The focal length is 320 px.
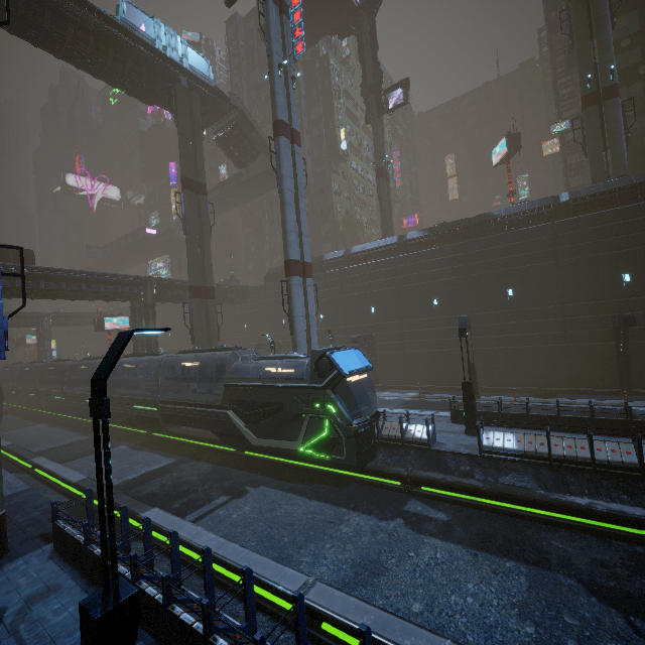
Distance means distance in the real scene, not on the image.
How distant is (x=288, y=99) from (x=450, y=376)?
2439cm

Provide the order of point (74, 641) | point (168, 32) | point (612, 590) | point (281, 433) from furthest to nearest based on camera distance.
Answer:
1. point (168, 32)
2. point (281, 433)
3. point (612, 590)
4. point (74, 641)

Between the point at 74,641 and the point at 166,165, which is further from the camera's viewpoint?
the point at 166,165

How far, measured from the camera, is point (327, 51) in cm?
4984

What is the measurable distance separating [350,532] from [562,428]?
11.0m

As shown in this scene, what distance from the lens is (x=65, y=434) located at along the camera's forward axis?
26.7 m

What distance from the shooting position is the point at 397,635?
6.03 m

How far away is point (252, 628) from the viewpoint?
228 inches

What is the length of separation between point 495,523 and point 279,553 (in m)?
6.81

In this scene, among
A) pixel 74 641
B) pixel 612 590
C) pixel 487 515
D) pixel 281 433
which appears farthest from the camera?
pixel 281 433

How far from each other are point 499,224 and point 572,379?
41.8ft

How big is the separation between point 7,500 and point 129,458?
7.11 meters

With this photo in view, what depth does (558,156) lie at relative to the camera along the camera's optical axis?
6019cm

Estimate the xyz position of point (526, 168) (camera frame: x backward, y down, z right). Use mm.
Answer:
(-73812, -35176, 46709)

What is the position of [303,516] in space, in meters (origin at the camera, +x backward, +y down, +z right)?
(-11.57, 6.96, -0.67)

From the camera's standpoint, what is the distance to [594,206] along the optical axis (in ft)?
73.5

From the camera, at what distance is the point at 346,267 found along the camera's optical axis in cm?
3303

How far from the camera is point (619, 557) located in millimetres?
8375

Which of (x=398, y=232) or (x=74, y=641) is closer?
(x=74, y=641)

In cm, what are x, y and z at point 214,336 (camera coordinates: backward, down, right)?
(-2734, 115, -919)

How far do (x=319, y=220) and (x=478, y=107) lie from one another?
6058cm

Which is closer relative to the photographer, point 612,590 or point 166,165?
point 612,590

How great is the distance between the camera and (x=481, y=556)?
8844 mm
